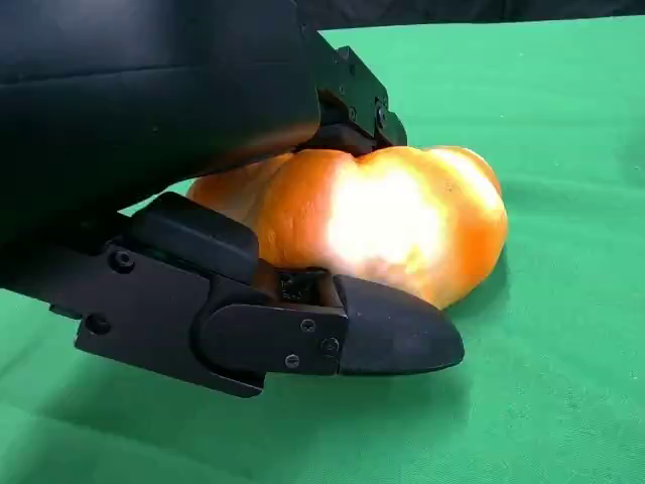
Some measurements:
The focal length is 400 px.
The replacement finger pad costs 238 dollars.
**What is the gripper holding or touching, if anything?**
It is gripping a rounded, lumpy orange-brown object that looks like a bread roll.

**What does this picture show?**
A black robotic gripper is closed around a brightly lit, lumpy orange-brown object that looks like bread, on a green cloth.

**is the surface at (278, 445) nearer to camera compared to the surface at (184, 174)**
no

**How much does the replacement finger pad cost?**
The replacement finger pad costs 238 dollars.

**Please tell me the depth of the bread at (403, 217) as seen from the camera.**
Looks like 111 millimetres.

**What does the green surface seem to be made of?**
Cloth or fabric

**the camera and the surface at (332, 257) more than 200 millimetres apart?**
no

